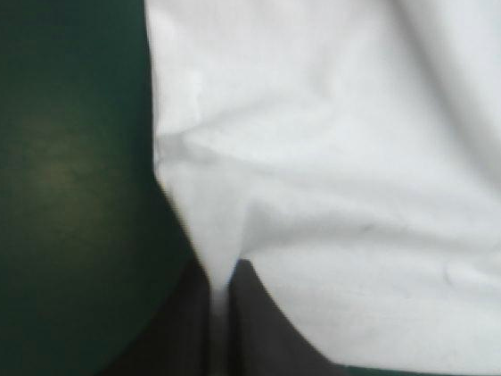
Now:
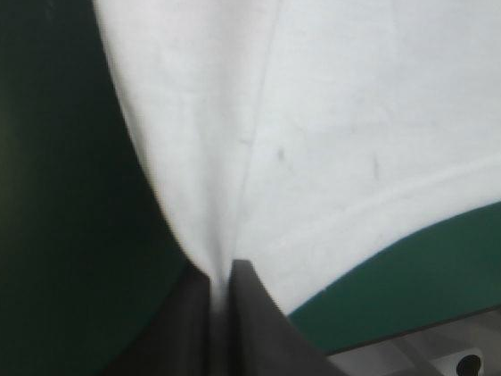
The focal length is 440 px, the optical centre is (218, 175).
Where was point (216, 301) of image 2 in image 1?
on the gripper
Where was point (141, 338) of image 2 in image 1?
on the gripper
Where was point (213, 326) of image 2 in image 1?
on the gripper
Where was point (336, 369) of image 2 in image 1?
on the gripper
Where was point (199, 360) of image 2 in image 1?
on the gripper
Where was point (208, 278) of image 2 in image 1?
on the gripper
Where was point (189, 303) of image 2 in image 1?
on the gripper
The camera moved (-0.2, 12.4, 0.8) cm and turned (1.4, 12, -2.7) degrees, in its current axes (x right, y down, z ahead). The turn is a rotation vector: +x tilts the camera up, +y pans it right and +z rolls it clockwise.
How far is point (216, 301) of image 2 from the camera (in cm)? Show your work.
In image 1: it moves with the camera, so can't triangulate
Estimated depth ≈ 10.2 cm
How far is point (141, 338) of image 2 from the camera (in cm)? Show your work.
In image 1: it moves with the camera, so can't triangulate
Estimated depth ≈ 8.0 cm
